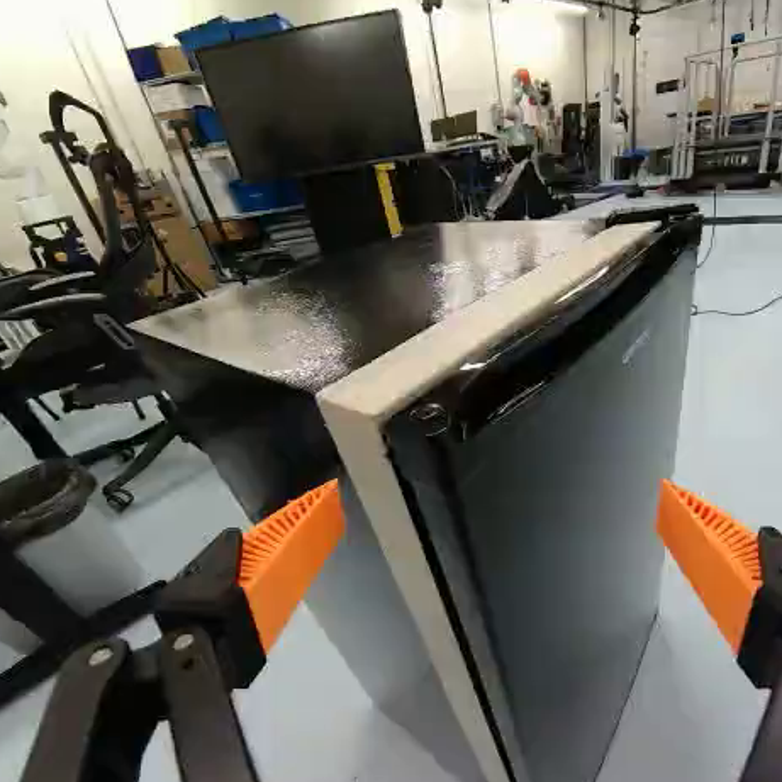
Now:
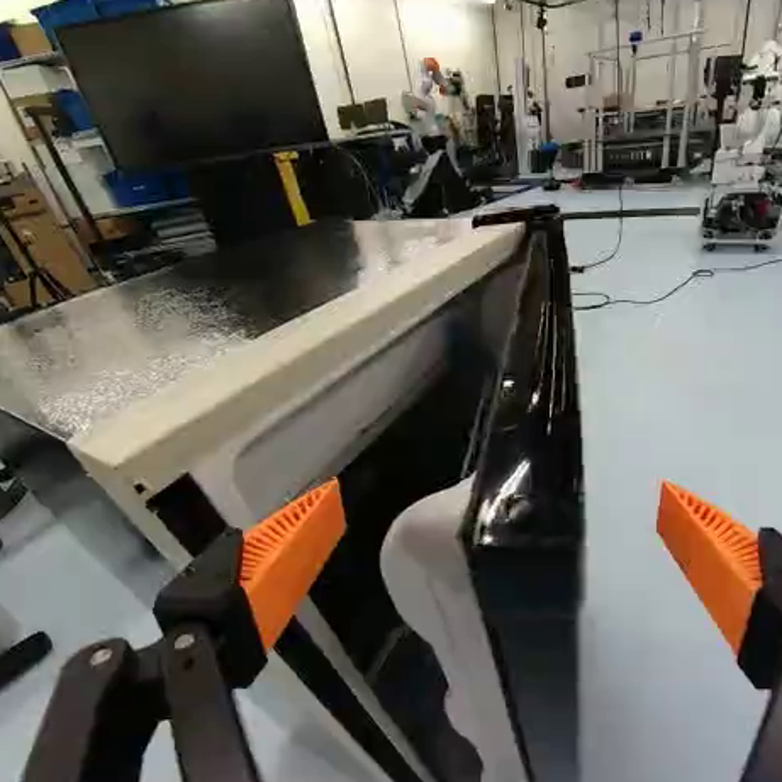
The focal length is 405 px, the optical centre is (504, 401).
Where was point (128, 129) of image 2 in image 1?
[252, 142]
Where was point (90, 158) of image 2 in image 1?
[218, 167]
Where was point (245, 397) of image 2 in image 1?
[454, 367]
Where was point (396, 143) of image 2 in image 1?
[483, 153]
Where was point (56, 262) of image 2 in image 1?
[185, 258]
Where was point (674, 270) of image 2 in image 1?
[773, 281]
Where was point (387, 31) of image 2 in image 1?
[481, 46]
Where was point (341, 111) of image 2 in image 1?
[434, 124]
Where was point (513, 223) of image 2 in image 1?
[648, 222]
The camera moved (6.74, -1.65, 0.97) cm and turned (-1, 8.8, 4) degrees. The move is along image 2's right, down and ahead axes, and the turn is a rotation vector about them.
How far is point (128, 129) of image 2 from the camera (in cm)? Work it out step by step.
Match in image 1: (252, 142)
Lens distortion: too large to triangulate
Depth ≈ 243.4 cm
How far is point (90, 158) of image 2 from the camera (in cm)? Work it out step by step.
Match in image 1: (218, 167)
Lens distortion: too large to triangulate
Depth ≈ 306.7 cm
